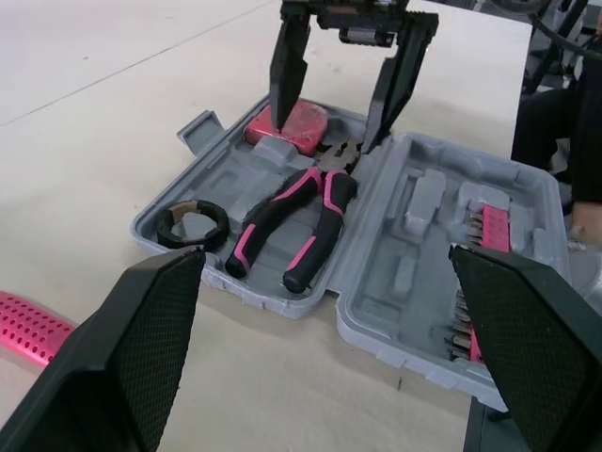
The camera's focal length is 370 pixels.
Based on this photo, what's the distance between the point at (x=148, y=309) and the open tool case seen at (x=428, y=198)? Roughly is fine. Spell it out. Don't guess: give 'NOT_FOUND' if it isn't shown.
Twenty-three centimetres
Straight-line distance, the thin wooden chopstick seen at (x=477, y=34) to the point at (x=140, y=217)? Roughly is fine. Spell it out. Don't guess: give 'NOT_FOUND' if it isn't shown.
NOT_FOUND
